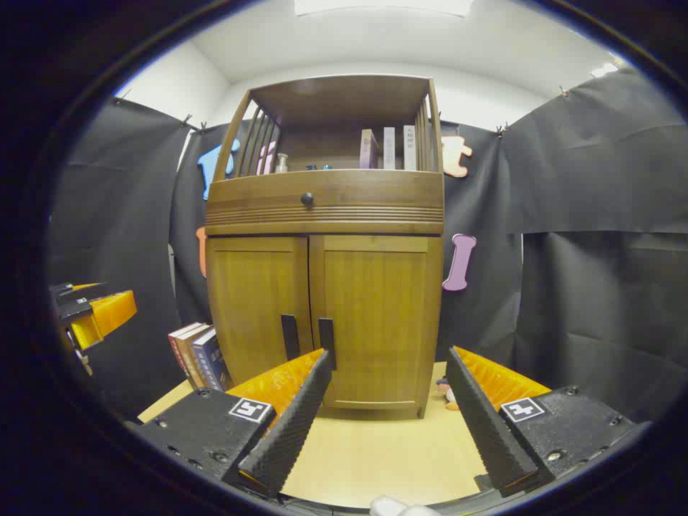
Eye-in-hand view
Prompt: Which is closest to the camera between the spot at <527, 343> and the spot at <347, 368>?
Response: spot at <347, 368>

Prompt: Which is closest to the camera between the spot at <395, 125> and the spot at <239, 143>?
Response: spot at <395, 125>

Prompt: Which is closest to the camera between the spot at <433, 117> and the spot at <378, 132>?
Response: spot at <433, 117>

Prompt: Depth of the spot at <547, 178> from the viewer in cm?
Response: 62.4

